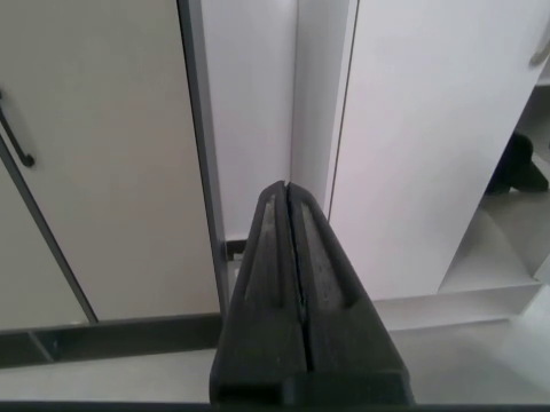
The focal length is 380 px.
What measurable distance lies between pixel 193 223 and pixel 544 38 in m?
0.493

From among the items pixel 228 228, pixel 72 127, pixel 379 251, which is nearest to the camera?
pixel 72 127

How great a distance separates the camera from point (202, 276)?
627 millimetres

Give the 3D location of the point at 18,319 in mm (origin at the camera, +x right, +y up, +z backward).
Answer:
(-454, -202, -633)

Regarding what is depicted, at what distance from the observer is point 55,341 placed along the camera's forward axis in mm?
730

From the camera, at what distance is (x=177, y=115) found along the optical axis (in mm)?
438

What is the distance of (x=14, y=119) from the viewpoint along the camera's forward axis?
413mm

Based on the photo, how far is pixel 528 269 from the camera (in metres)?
0.784

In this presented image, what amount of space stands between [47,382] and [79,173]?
0.508m

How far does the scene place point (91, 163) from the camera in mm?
462

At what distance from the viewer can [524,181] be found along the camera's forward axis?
0.675 m

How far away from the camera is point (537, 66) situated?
1.537 feet

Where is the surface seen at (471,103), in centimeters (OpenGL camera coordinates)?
(24.5, 12.8, -48.1)

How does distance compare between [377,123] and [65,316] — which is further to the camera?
[65,316]

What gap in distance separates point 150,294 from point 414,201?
46.0 cm

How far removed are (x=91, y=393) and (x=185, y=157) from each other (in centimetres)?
54.2

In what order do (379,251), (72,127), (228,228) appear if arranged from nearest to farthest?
(72,127)
(379,251)
(228,228)

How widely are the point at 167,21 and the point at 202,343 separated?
62.0 centimetres

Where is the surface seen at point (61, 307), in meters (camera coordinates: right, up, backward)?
(-0.373, -0.177, -0.629)

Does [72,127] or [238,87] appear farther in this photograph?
[238,87]

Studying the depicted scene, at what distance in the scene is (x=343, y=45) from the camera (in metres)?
0.408

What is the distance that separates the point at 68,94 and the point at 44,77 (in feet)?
0.091

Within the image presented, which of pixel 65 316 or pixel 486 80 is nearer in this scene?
pixel 486 80
